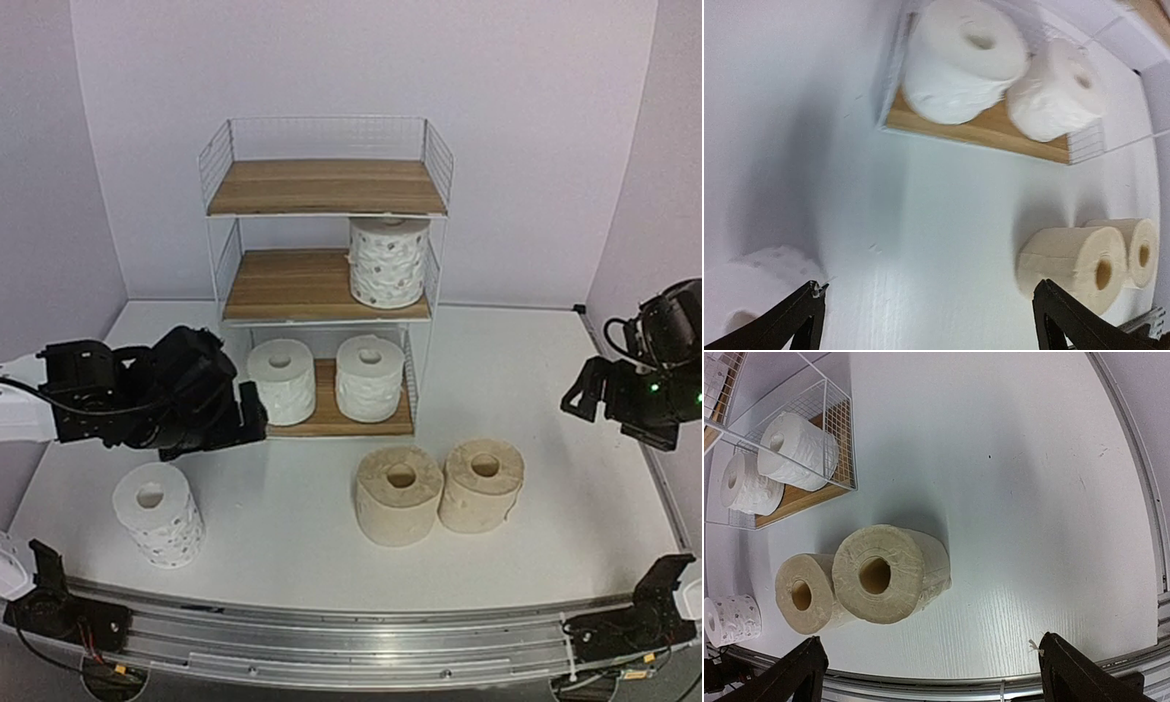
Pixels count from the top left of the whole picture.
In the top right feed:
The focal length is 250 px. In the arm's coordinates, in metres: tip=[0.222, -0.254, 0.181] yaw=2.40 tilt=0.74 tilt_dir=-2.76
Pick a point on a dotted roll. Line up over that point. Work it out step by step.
Dotted roll: at (755, 291)
Where the gripper would land: (869, 252)
Error right in the picture ≈ -0.092 m
Error up in the picture ≈ -0.018 m
Picture right, in the arm's axes = (cos(yaw), sin(yaw)) = (cos(2.40), sin(2.40)) = (-0.737, 0.675)
Picture up, in the arm's axes = (-sin(yaw), cos(yaw)) = (-0.675, -0.737)
Move = error right · picture right + error up · picture up = -0.092 · (-0.737, 0.675) + (-0.018) · (-0.675, -0.737) = (0.080, -0.049) m
New position = tip + move = (0.222, -0.254) + (0.080, -0.049) = (0.302, -0.303) m
Length of the move = √(0.080² + (-0.049)²) = 0.094 m
Lined up to begin with (within 0.02 m)? 0.094 ≥ 0.02, so no
